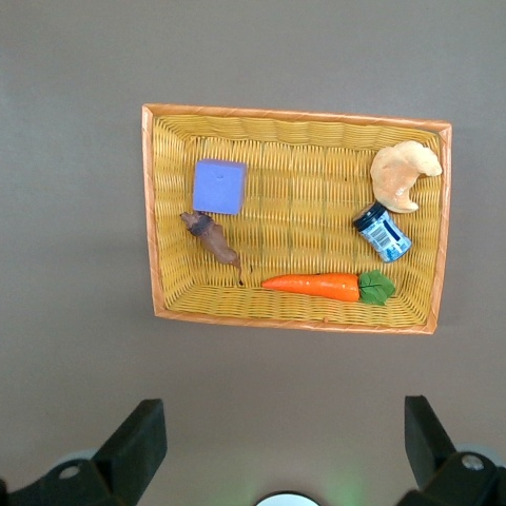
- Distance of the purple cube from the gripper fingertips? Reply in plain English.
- I estimate 16.1 inches.
